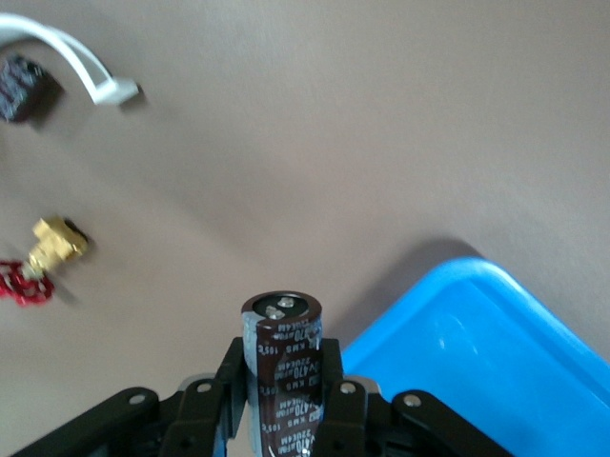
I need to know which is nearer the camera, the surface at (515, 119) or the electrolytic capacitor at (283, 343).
Between the surface at (515, 119) and the electrolytic capacitor at (283, 343), the lens is nearest to the electrolytic capacitor at (283, 343).
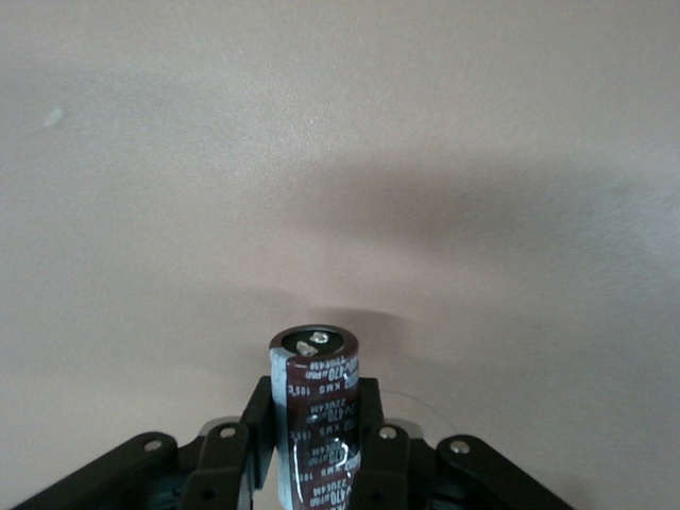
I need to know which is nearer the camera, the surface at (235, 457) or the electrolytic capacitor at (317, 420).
Between the surface at (235, 457) and the electrolytic capacitor at (317, 420), the lens is nearest to the surface at (235, 457).
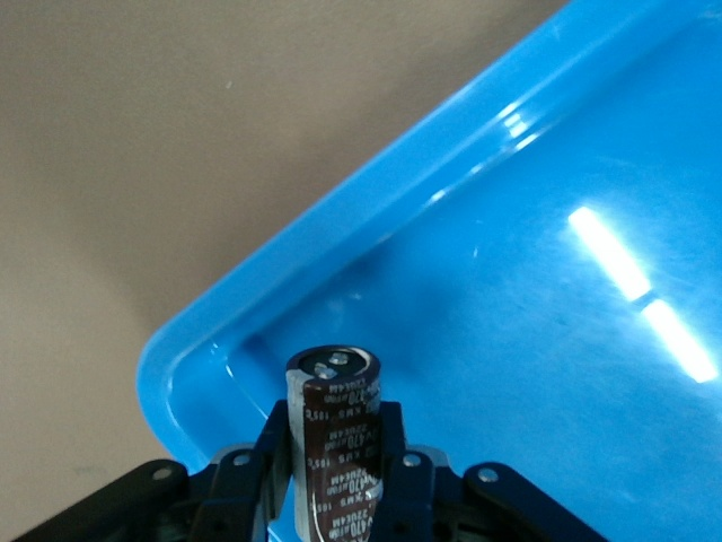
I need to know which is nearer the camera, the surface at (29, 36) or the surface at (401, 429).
Between the surface at (29, 36) and the surface at (401, 429), the lens is nearest to the surface at (401, 429).
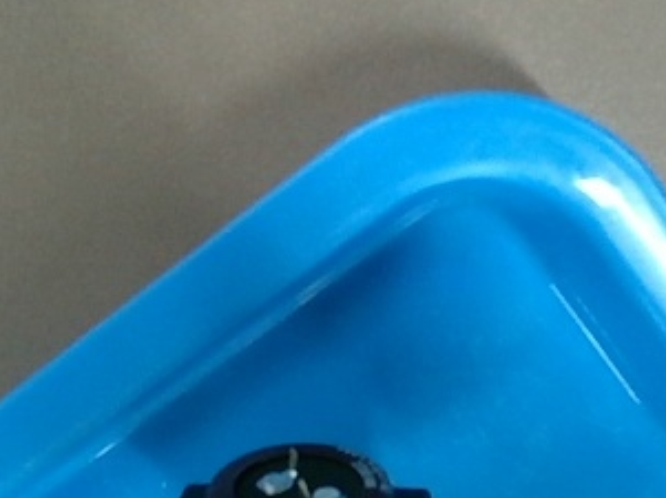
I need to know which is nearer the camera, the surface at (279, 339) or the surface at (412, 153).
Between the surface at (279, 339) and the surface at (412, 153), the lens is nearest to the surface at (412, 153).
